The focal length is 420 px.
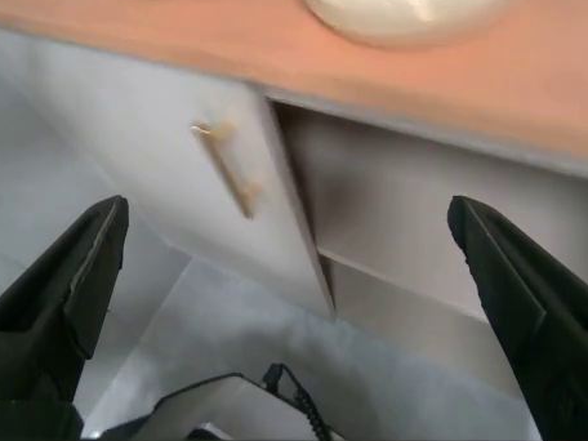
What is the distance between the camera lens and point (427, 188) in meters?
0.59

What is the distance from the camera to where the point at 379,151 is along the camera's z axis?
637 mm

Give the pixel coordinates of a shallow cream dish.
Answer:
(404,5)

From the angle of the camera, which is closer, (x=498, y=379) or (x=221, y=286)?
(x=498, y=379)

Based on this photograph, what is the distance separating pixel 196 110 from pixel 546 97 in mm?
274

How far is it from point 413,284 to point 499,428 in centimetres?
46.5

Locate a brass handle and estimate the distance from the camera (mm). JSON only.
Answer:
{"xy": [223, 169], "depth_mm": 431}

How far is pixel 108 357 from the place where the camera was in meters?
0.94

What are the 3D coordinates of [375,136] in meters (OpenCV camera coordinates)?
(0.121, -0.127, 0.649)

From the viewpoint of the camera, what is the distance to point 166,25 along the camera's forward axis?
0.956 ft

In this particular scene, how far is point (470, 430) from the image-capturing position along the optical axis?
0.81 metres

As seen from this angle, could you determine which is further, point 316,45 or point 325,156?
point 325,156

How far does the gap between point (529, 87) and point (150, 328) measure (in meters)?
0.99

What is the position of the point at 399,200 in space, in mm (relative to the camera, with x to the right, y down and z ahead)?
(141, -27, 590)

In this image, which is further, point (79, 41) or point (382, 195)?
point (382, 195)

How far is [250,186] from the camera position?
18.37 inches

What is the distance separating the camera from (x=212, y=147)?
0.40 metres

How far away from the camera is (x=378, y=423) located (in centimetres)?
83.8

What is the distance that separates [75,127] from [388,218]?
456mm
